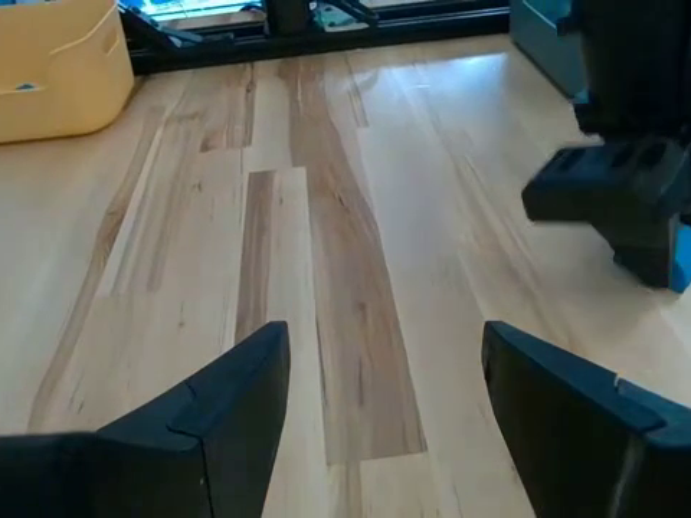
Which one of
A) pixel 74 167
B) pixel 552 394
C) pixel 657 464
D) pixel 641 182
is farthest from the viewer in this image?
pixel 74 167

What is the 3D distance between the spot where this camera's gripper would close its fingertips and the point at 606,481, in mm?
53

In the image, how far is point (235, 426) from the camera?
70mm

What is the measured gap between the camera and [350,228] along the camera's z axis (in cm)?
30.6

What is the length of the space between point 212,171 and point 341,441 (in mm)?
239

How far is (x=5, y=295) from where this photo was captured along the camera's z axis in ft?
0.934

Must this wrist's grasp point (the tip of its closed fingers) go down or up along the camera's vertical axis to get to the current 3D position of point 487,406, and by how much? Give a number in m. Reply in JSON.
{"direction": "down", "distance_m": 0.048}

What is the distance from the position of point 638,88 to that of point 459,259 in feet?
0.400

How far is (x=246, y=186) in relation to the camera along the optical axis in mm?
348

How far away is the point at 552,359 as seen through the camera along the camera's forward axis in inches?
3.28

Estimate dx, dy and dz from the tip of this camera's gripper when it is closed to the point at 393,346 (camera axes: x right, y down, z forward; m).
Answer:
(0.013, 0.025, 0.129)

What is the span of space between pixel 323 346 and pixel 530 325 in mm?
107

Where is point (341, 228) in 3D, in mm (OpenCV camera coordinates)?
(-2, -20, 306)

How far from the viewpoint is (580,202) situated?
18.4 centimetres

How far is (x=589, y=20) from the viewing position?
20.0 cm

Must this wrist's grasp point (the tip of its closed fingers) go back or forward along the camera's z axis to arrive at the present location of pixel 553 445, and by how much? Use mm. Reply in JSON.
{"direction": "back", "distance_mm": 33}

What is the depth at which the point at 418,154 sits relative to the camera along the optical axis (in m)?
0.361

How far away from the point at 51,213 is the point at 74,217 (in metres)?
0.022

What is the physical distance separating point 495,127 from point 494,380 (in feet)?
1.065

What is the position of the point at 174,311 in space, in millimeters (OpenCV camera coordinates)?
(-97, 30, 266)

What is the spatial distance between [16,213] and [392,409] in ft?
1.027

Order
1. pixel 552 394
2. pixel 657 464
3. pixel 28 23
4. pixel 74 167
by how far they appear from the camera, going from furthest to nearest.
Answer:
pixel 28 23, pixel 74 167, pixel 552 394, pixel 657 464

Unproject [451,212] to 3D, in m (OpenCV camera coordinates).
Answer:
(0.070, -0.031, 0.309)

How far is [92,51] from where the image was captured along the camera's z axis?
389mm

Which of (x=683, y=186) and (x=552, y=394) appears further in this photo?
(x=683, y=186)
